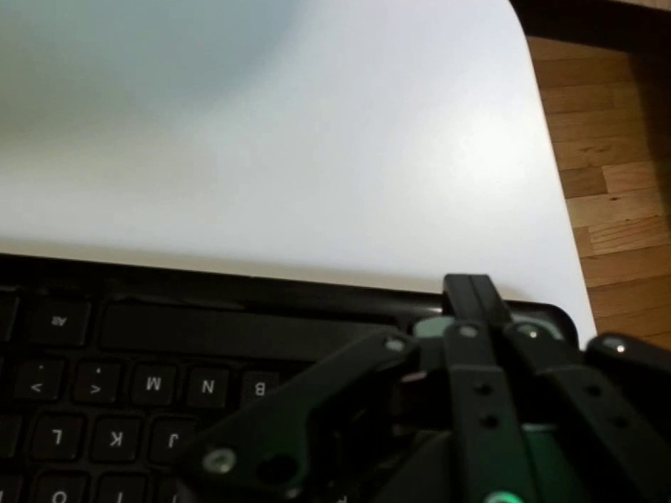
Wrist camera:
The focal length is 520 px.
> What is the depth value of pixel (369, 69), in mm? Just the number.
255
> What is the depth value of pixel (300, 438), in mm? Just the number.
93
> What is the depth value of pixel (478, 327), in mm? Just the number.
128
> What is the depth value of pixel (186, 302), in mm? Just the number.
206
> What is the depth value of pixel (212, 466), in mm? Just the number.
86
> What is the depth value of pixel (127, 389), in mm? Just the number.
194
